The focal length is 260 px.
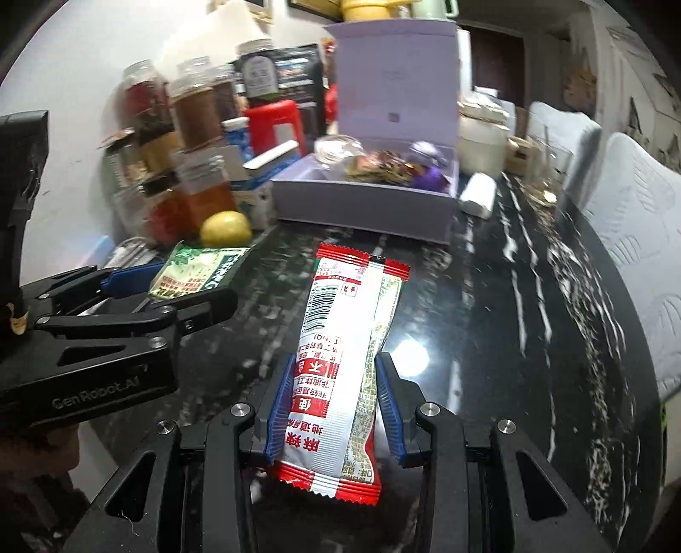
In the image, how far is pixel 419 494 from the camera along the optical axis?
112 mm

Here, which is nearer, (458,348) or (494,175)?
(458,348)

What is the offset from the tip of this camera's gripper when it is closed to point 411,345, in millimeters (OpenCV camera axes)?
(56, 5, 59)

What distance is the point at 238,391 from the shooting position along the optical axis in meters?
0.17

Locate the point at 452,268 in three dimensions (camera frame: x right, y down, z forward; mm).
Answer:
(117, -21, 243)

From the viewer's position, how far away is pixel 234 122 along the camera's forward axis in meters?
0.27

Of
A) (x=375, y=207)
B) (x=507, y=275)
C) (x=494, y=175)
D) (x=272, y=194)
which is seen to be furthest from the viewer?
(x=494, y=175)

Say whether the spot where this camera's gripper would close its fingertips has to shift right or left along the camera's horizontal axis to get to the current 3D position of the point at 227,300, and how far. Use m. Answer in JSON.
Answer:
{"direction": "left", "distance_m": 0.060}

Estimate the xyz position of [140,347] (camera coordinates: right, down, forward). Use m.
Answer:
(-0.062, 0.019, 0.066)

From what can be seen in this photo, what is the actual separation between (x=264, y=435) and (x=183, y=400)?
0.15m

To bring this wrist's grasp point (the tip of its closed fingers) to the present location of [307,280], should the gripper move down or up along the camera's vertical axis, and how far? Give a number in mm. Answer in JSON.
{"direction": "up", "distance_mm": 45}

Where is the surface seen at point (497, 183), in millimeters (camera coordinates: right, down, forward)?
(304, -200, 394)

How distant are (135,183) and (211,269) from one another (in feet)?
1.02

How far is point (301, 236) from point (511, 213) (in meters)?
0.31

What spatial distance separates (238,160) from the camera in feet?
0.86

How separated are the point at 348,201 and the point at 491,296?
0.600ft

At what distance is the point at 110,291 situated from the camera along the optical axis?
125 mm

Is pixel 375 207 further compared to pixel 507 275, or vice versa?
pixel 375 207

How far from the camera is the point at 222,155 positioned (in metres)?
0.26

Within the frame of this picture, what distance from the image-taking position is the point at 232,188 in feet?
0.97

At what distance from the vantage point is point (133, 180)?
297 millimetres

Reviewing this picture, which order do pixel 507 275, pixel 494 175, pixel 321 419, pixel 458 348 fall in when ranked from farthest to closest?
pixel 494 175
pixel 507 275
pixel 458 348
pixel 321 419

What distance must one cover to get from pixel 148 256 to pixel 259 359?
272 mm

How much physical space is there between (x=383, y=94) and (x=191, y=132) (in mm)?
324

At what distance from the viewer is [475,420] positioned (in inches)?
5.46

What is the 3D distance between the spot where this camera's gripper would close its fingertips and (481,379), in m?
0.11

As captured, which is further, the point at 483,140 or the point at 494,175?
the point at 494,175
